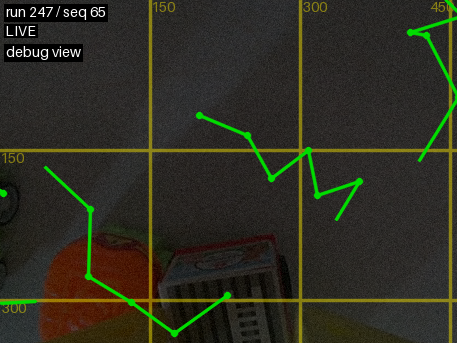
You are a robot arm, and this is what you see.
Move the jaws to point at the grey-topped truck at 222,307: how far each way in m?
left by 0.002 metres, up by 0.004 metres
